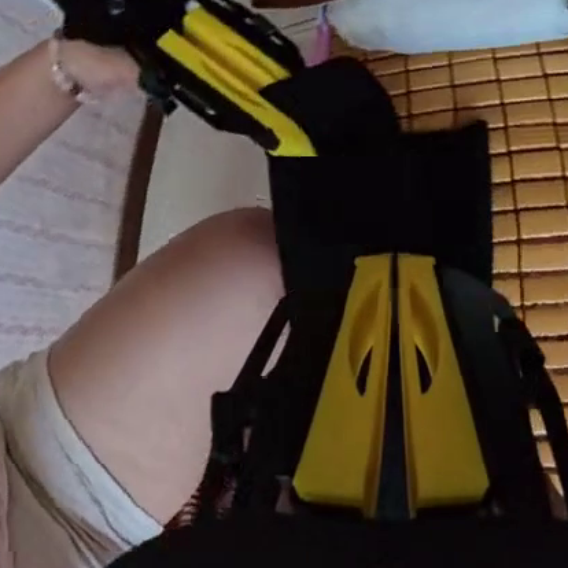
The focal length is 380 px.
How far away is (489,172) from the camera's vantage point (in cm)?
28.5

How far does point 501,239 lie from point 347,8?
25.2cm

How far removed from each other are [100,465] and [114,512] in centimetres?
6.5

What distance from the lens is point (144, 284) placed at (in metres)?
0.391

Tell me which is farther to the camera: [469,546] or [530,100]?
[530,100]

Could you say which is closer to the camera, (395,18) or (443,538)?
(443,538)

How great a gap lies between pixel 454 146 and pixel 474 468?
0.312 metres

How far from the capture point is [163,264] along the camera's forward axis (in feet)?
1.296

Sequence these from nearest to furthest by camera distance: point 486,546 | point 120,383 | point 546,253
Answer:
point 486,546
point 546,253
point 120,383

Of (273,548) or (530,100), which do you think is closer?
(273,548)

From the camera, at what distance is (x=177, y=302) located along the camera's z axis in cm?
39.0

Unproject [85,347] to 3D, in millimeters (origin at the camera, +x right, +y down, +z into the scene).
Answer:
(-207, 66, 382)

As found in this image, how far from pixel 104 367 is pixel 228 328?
13.5 cm

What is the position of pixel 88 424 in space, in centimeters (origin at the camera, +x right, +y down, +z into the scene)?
(-20.9, 14.3, 37.4)

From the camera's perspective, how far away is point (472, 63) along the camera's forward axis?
0.307 meters

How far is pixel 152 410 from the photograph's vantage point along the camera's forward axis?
396 millimetres

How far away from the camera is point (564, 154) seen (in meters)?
0.256

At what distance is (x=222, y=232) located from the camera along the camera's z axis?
0.393 m

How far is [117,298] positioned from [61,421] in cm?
14.5

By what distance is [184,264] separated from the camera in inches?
15.40

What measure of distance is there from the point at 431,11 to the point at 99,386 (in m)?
0.470

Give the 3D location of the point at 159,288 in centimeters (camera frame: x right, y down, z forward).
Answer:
(-12.6, 0.6, 38.9)

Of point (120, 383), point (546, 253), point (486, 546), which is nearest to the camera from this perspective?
point (486, 546)
